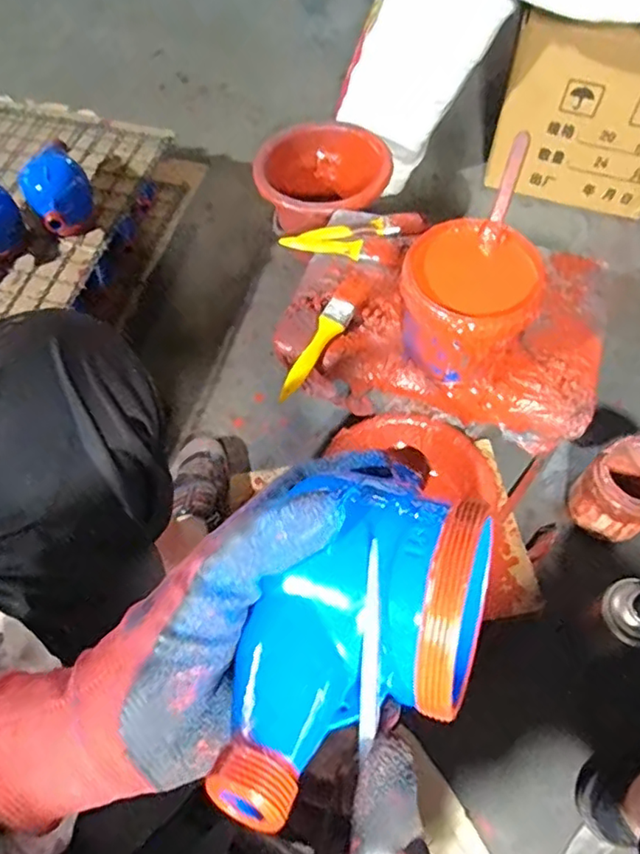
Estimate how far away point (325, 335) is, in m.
0.712
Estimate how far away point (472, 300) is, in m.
0.600
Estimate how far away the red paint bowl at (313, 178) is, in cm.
97.1
